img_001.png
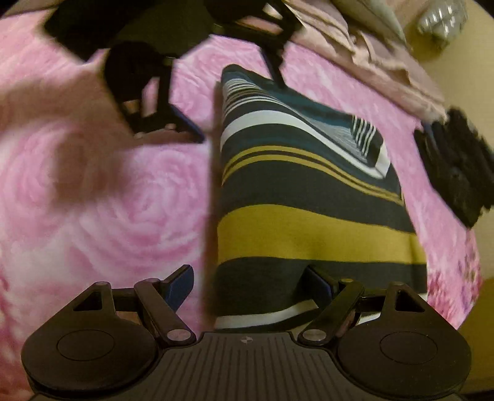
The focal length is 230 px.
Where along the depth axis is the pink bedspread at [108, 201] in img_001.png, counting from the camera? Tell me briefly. 0.146 m, roughly.
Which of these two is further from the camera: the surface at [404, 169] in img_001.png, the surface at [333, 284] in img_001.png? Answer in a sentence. The more distant is the surface at [404, 169] in img_001.png.
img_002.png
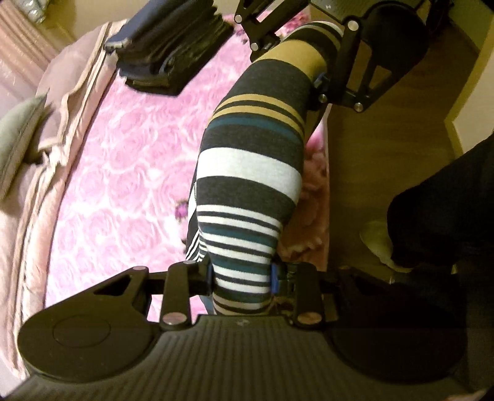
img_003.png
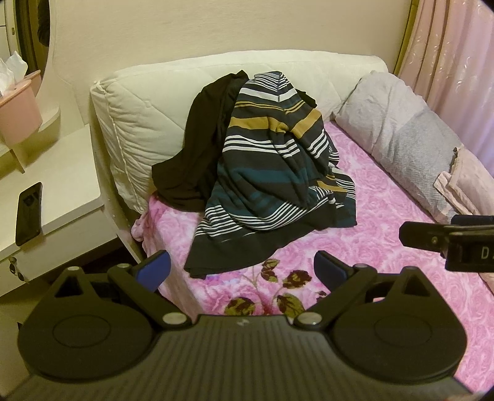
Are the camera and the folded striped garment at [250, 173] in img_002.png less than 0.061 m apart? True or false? false
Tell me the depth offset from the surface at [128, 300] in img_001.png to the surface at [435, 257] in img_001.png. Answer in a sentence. The surface at [435, 257] in img_001.png sits 0.222 m further back.
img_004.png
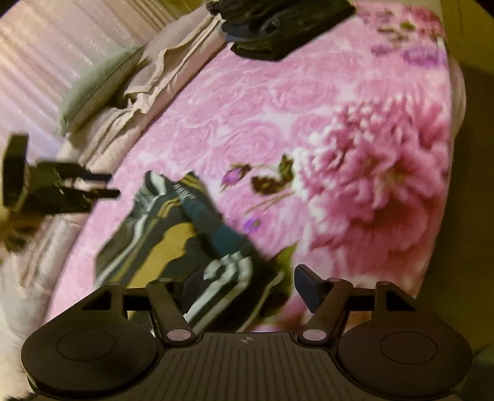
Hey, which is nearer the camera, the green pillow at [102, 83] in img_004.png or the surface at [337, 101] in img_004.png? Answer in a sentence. It looks like the surface at [337, 101] in img_004.png is nearer.
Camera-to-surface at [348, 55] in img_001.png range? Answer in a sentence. The camera is 0.469 m from the surface at [348, 55] in img_001.png.
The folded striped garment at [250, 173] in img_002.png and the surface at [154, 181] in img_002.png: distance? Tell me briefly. Close to 0.432 m.
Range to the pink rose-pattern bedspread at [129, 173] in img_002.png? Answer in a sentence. That's 0.512 m.
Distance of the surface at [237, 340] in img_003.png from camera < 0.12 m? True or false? true
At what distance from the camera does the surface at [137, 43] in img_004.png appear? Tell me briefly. 0.546 m or so.
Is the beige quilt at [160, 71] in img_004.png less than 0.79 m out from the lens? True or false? true
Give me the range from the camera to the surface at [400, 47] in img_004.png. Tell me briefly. 0.212 m or so.
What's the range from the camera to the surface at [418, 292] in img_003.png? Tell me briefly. About 0.068 m.
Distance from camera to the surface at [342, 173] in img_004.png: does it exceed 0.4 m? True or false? false
